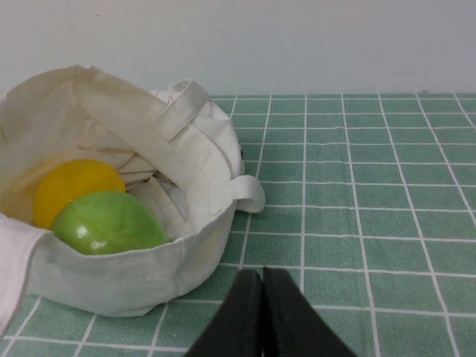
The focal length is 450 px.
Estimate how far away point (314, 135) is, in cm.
52.7
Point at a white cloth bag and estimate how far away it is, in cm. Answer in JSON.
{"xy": [75, 114], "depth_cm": 38.0}
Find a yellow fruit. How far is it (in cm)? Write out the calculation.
Location: (82, 177)
Opposite edges: (33, 206), (112, 168)
Size in pixels = sqrt((112 - 33)^2 + (206 - 168)^2) = 88 px
Actual size: about 6.6 cm
Distance from the camera = focal length * actual size / size in pixels = 450 * 6.6 / 88 = 33.8 cm
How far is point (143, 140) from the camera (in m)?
0.407
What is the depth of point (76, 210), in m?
0.294
